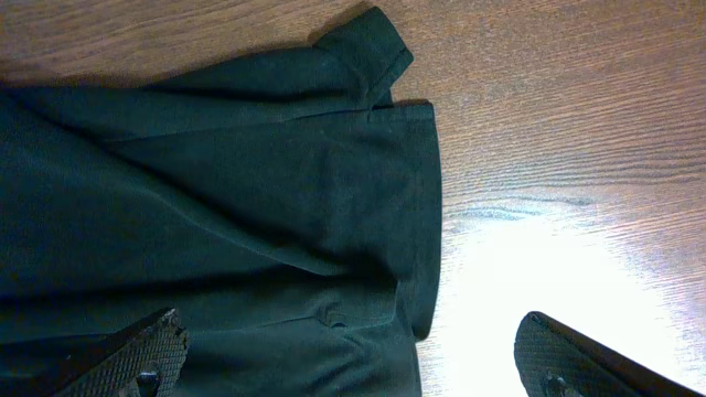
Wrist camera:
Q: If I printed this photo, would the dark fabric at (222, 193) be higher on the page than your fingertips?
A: yes
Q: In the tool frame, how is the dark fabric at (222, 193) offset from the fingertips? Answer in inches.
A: left 3.7 inches, then down 1.3 inches, then forward 6.4 inches
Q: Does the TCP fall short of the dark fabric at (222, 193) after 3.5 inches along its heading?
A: yes
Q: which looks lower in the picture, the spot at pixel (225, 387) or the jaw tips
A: the spot at pixel (225, 387)
